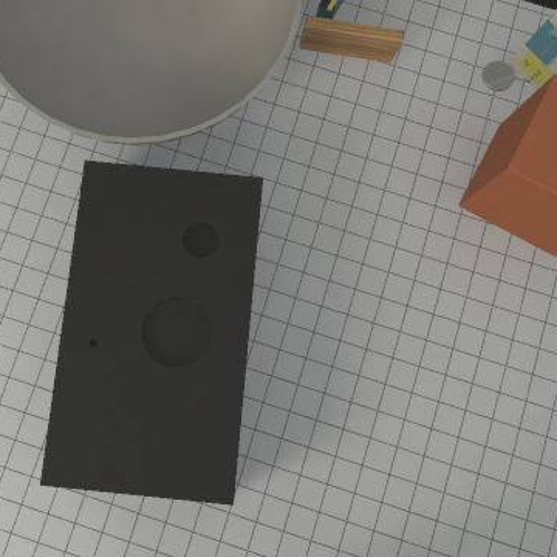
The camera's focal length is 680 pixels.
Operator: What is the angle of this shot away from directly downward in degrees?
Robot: 11 deg
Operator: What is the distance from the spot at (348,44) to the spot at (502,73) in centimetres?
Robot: 10 centimeters
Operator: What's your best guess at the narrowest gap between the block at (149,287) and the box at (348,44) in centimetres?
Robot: 11 centimeters
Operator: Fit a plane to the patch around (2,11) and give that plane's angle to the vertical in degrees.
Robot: 33 deg
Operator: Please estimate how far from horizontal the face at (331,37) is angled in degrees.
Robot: 88 deg
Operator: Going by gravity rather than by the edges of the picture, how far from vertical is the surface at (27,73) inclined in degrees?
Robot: 38 deg
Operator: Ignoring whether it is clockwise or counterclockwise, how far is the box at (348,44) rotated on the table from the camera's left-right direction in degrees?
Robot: 8 deg
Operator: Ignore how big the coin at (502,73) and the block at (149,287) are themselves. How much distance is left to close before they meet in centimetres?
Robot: 17 centimeters
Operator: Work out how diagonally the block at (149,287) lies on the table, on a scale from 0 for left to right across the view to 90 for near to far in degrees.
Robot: 85 deg
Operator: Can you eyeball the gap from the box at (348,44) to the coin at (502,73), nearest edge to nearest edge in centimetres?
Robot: 6 centimeters
